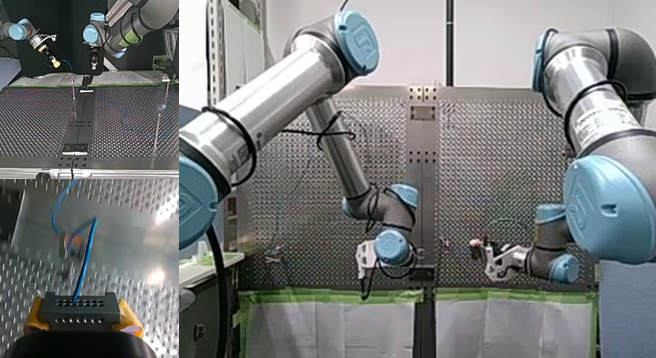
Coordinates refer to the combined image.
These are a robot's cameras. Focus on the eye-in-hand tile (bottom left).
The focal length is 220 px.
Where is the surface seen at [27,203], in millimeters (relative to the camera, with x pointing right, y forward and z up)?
(-113, 410, 120)

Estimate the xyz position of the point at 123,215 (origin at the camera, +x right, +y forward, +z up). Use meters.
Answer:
(0.063, 0.430, 0.099)

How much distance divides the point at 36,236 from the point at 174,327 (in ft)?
0.945

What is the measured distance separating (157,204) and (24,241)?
0.259m

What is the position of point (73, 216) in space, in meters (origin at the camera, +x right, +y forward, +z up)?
(-0.030, 0.417, 0.096)

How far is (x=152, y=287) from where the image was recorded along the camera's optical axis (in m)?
0.407

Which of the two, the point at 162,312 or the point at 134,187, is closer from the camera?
the point at 162,312

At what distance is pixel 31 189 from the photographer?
0.416 m

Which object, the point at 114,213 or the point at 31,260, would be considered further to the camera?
the point at 114,213

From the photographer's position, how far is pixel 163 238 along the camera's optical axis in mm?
430

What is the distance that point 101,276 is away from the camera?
0.399m

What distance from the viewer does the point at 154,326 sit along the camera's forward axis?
392mm

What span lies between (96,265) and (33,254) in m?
0.114

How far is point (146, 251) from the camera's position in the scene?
0.420 metres

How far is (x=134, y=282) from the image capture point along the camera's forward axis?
1.328 ft

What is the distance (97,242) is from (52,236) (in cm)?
8.2

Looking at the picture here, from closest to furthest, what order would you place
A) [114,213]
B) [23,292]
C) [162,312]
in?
[23,292]
[162,312]
[114,213]

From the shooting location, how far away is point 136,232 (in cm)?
42.6

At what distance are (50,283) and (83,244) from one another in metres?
0.094

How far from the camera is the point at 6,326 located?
0.360m

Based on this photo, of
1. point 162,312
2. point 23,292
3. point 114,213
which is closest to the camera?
point 23,292

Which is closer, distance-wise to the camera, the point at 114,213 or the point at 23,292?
the point at 23,292

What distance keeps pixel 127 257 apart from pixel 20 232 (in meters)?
0.199
